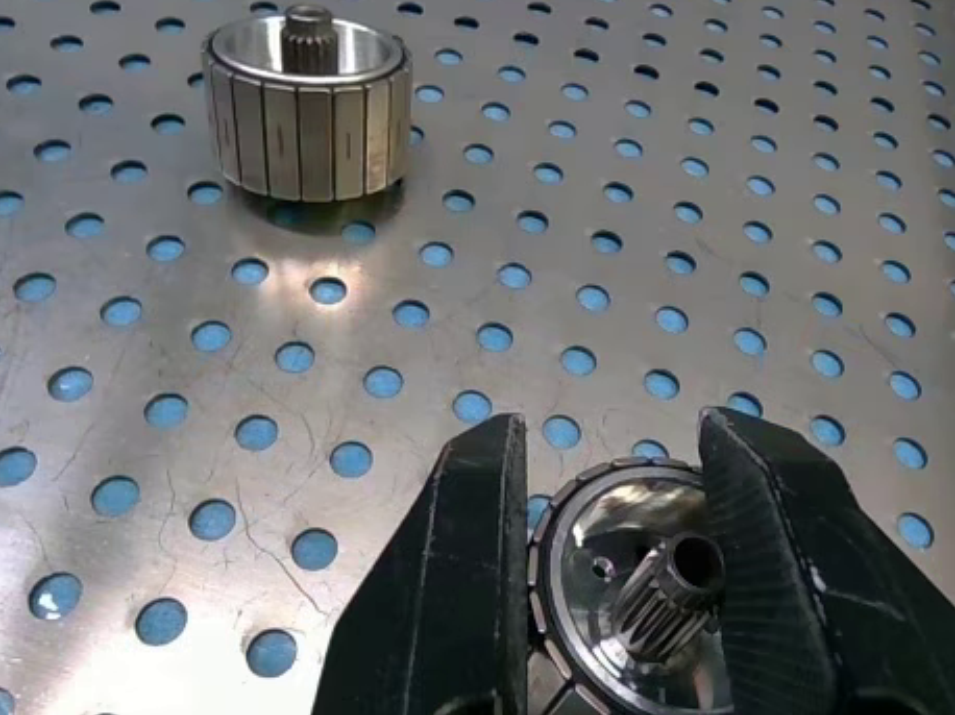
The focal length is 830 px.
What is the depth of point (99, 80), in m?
0.17
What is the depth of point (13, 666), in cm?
10.8
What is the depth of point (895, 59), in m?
0.23
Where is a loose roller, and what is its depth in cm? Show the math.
Location: (303, 105)
Opposite edges: (207, 105), (409, 105)
Size in the image = 409 - 207 = 202 px
True size: about 3.7 cm
Distance from the camera = focal length * true size / size in the image = 830 * 3.7 / 202 = 15.2 cm
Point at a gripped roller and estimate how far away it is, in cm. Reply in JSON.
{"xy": [637, 632], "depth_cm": 8.7}
